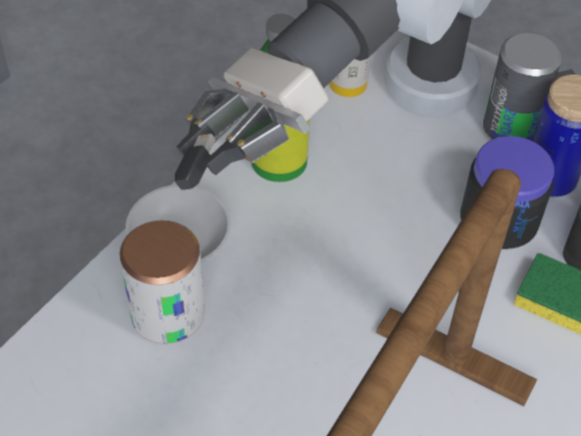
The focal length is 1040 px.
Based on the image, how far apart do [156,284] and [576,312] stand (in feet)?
1.36

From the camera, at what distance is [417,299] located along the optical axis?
72.4 cm

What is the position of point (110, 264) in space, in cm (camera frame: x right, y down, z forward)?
(-18.7, 4.9, 108.2)

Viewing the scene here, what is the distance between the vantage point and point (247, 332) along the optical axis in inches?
40.70

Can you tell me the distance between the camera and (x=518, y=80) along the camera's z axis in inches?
43.79

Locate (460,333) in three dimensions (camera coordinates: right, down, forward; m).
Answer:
(0.158, 0.107, 0.961)

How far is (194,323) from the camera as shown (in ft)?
3.33

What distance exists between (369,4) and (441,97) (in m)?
0.45

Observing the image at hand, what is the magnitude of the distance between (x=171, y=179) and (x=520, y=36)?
1.32m

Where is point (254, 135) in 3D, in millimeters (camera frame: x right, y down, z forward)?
(-26, -58, 732)

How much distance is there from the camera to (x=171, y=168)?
2.36 metres

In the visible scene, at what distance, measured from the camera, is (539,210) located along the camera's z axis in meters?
1.06

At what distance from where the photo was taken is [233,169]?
1167 mm

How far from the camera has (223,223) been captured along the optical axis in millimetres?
1094

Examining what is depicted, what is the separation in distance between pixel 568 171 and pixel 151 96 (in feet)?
5.08

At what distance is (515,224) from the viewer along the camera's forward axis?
1.06 m

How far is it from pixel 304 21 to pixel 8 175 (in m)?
1.70
